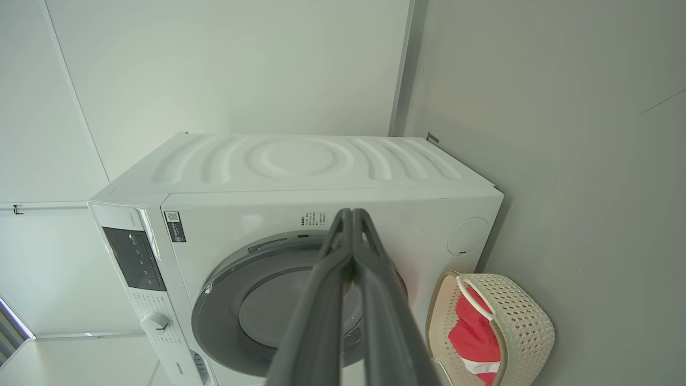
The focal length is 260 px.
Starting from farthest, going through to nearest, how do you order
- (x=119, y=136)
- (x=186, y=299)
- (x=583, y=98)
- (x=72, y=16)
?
(x=119, y=136), (x=72, y=16), (x=186, y=299), (x=583, y=98)

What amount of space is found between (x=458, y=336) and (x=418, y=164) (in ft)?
1.217

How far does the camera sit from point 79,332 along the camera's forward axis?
3.913ft

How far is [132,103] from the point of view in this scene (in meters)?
0.820

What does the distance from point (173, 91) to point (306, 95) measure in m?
0.418

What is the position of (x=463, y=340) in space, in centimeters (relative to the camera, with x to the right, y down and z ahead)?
(24.7, 30.1, 51.7)

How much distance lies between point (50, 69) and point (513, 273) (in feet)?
4.385

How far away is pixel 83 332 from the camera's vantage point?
1.196m

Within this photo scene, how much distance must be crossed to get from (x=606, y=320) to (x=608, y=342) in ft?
0.098

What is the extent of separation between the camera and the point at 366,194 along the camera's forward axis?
0.463 m

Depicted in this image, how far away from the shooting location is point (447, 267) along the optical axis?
0.567 meters

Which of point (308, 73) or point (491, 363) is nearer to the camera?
point (491, 363)

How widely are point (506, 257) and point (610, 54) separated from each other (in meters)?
0.407

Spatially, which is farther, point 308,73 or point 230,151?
point 308,73

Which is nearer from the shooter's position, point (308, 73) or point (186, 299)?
point (186, 299)

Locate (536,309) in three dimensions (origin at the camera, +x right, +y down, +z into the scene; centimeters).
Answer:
(35.0, 21.4, 45.5)

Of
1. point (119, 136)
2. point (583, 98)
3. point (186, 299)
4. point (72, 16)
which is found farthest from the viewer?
point (119, 136)

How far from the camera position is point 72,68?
2.440 feet

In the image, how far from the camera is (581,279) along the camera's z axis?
407 millimetres

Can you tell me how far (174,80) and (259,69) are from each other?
0.262m

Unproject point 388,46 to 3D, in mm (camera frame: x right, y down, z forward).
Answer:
(157, -467, 852)

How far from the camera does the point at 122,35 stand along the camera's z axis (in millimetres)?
726

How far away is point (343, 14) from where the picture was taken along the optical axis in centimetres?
78.4
